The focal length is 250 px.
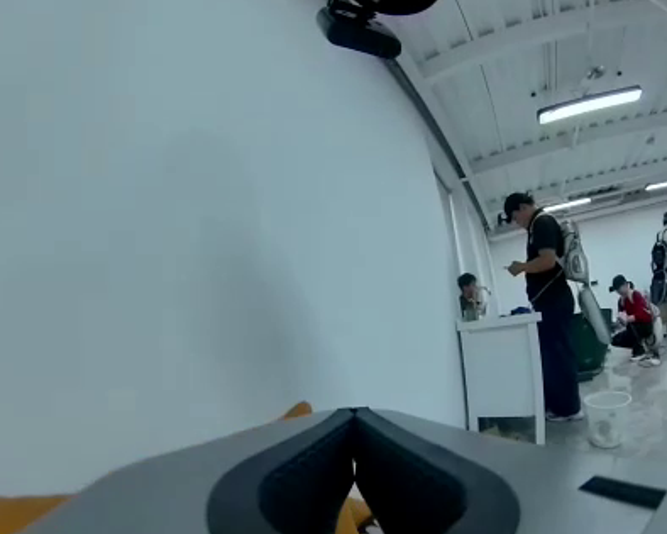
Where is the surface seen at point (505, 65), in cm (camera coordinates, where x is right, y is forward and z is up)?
(149.1, 168.0, 184.5)

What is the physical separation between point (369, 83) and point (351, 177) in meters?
0.881

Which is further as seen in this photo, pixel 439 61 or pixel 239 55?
pixel 439 61

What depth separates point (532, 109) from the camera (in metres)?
2.108

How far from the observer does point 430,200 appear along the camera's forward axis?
1662 millimetres

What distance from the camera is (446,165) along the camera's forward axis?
9.542 ft

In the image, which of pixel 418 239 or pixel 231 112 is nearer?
pixel 231 112

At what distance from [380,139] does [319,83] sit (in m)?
0.448

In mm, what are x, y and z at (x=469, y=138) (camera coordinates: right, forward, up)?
(1618, 2686, 1586)

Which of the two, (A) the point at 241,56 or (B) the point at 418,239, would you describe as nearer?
(A) the point at 241,56

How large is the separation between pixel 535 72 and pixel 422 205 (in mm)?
1991

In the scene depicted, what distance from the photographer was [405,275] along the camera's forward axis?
107.1cm

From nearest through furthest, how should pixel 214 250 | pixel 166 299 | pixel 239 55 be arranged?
pixel 166 299, pixel 214 250, pixel 239 55

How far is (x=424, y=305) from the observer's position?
46.50 inches

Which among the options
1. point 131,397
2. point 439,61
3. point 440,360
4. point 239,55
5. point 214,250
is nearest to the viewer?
point 131,397

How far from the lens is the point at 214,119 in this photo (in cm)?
48.3

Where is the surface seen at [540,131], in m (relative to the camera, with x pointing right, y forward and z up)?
(2.523, 2.411, 1.735)

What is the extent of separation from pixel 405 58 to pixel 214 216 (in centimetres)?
201.4

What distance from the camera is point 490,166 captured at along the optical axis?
9.901ft

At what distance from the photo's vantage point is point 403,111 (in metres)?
1.756

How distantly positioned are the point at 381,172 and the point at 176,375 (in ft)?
3.513

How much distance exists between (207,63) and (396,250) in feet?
2.940

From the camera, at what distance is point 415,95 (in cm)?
206.2
